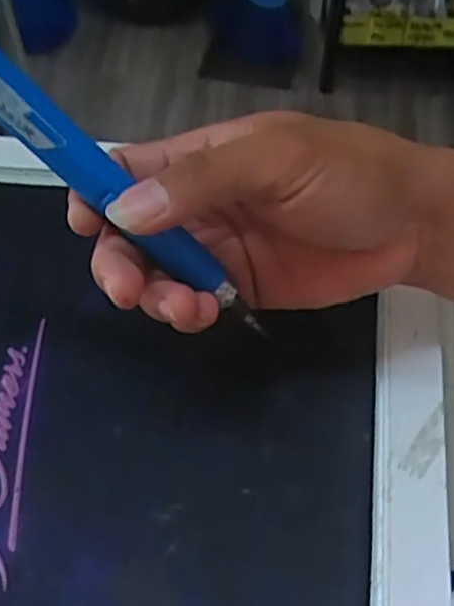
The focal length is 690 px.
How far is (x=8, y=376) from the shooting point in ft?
1.137

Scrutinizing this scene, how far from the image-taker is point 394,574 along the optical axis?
0.300 metres

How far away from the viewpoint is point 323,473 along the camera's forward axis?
12.66 inches

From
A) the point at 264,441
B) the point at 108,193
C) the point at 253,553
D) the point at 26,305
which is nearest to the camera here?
the point at 108,193

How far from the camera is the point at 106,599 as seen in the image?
0.942ft

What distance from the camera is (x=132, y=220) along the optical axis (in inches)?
10.01

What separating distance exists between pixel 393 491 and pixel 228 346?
10.5 cm

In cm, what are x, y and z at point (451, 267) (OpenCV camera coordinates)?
(9.6, -1.4, 31.3)

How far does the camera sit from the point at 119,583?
29.1cm

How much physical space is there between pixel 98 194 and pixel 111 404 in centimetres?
11.9

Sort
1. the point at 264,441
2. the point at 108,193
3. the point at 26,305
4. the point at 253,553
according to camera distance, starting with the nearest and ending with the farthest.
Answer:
1. the point at 108,193
2. the point at 253,553
3. the point at 264,441
4. the point at 26,305

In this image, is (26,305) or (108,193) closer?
(108,193)

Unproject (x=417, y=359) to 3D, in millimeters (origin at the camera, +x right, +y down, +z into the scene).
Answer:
(94, 29, 353)

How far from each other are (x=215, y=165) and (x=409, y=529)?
18.1cm

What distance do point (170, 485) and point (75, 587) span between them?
0.204 ft

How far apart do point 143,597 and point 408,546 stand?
0.118 meters

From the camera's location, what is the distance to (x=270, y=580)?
0.294 m

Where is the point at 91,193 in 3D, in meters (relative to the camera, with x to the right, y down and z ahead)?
(-0.051, -0.041, 0.262)

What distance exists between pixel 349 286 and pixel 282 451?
0.273 feet

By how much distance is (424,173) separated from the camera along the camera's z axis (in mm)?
295

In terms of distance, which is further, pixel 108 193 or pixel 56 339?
pixel 56 339

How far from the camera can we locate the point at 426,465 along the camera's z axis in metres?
0.326

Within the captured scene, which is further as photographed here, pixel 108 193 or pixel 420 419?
pixel 420 419
